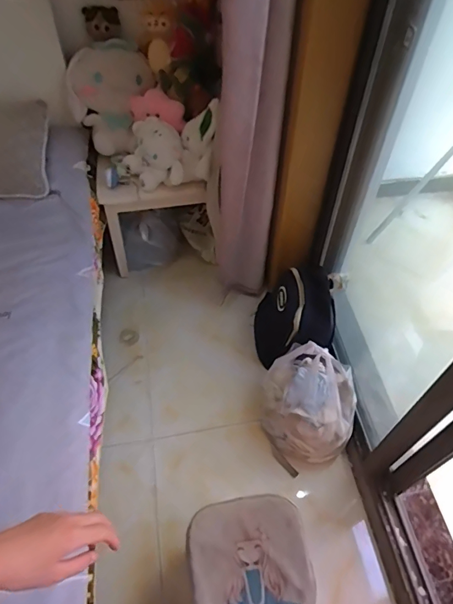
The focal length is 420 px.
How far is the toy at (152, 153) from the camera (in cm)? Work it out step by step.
Edges: (152, 115), (152, 191)
True size ≈ 24.4 cm
Size in pixels = 191 - 115 = 76 px
Depth = focal length · true size / size in pixels = 420 · 24.4 / 76 = 134.8 cm
